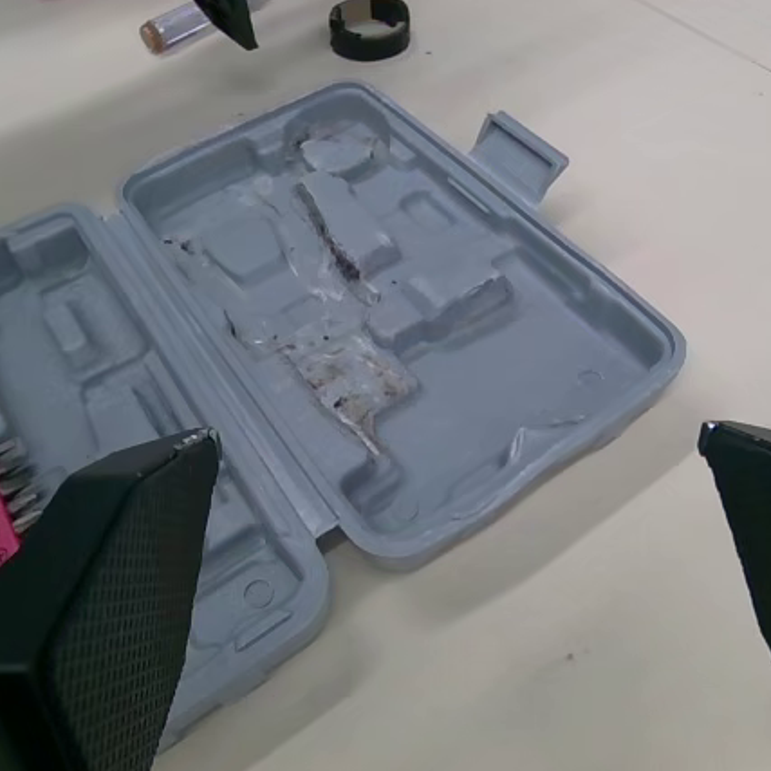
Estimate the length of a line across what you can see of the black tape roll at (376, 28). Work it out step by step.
True size ≈ 3.9 cm
Opposite edges: (331, 28), (408, 28)
Apparent size = 408 - 331 = 77 px
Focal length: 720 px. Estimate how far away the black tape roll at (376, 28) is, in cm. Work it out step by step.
Distance = focal length · true size / apparent size = 720 · 3.9 / 77 = 36.5 cm
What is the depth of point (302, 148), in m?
0.30
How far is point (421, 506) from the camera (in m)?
0.20
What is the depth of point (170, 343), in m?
0.24
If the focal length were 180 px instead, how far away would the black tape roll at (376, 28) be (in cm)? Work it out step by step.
Distance = focal length · true size / apparent size = 180 · 3.9 / 77 = 9.1 cm
